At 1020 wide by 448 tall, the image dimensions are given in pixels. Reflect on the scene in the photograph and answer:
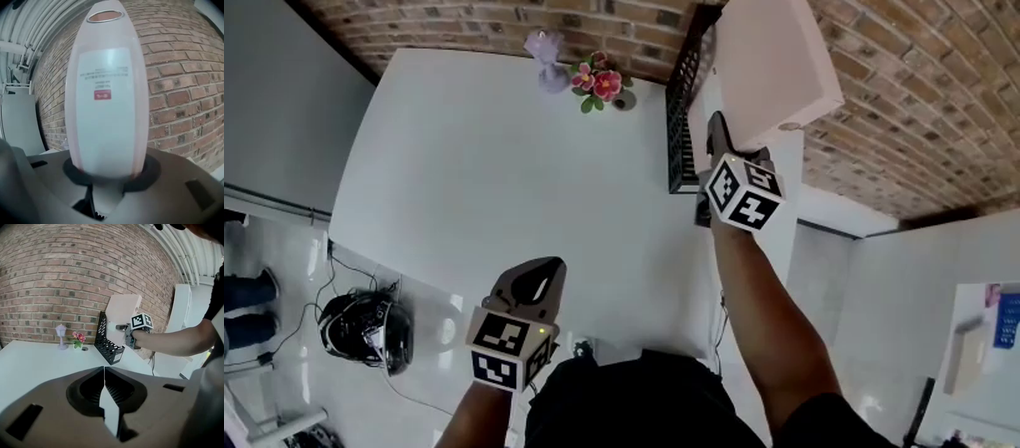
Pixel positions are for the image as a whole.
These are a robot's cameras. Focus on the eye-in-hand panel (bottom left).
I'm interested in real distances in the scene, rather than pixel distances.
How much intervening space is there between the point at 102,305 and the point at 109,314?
104 millimetres

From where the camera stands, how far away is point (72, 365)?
32.8 centimetres

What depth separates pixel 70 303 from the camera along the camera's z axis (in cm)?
38.2

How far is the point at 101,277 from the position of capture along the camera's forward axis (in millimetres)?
392

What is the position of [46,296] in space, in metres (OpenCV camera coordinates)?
(-0.438, -0.273, 0.277)

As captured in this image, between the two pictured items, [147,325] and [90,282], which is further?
[90,282]

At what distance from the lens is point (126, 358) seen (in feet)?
1.734

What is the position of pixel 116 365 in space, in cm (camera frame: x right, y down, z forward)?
(3.8, 20.2, 43.2)

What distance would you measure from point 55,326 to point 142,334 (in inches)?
22.32

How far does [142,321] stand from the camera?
0.263 meters

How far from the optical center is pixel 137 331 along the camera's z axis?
28.7 centimetres

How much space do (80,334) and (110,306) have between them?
29.9 centimetres

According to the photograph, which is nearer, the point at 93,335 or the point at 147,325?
the point at 147,325

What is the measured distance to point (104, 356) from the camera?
47.0 centimetres

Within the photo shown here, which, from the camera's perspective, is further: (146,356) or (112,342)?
(146,356)

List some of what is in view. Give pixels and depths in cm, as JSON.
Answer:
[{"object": "folder", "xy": [123, 313], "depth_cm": 38.7}, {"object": "holder", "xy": [108, 346], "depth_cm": 44.5}]

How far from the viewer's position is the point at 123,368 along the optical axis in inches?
16.64

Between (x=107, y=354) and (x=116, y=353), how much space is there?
8.5 centimetres
